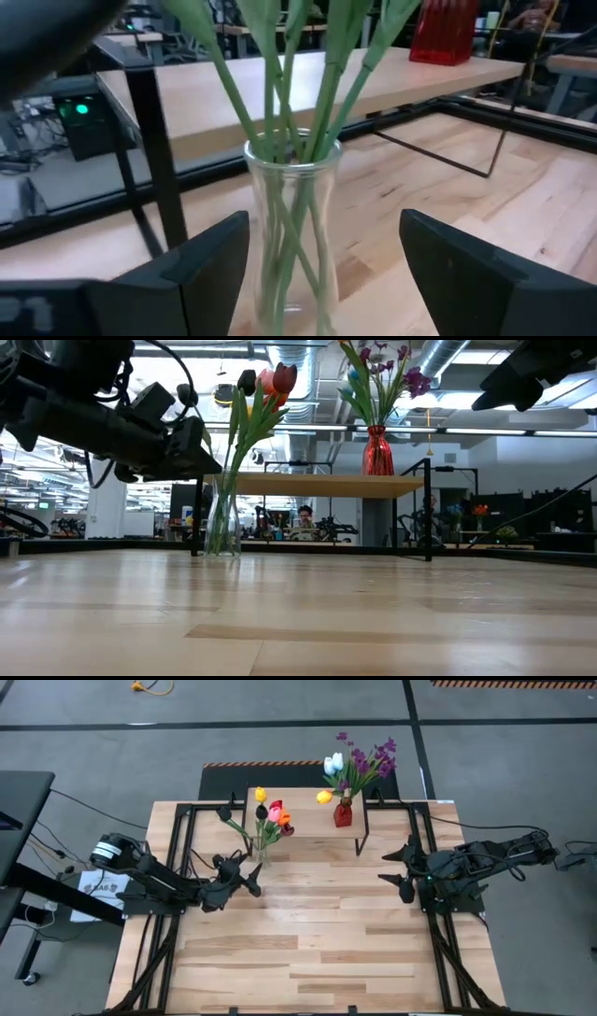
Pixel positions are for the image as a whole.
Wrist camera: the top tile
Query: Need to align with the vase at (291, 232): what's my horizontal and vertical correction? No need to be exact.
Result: left: 1cm, then down: 2cm
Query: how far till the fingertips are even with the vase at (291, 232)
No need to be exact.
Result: 3cm
